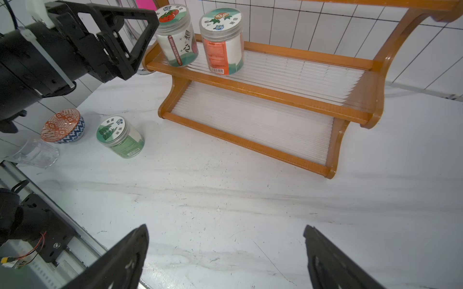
(1) How deep is the green-lidded jar at column 118, row 135 relative to the fingertips, in the gripper's pointing direction? Reply in plain English.
Solution: 12.0 in or so.
(2) Where does the green-lidded jar at column 118, row 135 sit, left or right, with respect to the gripper? Reply in plain English.
Solution: left
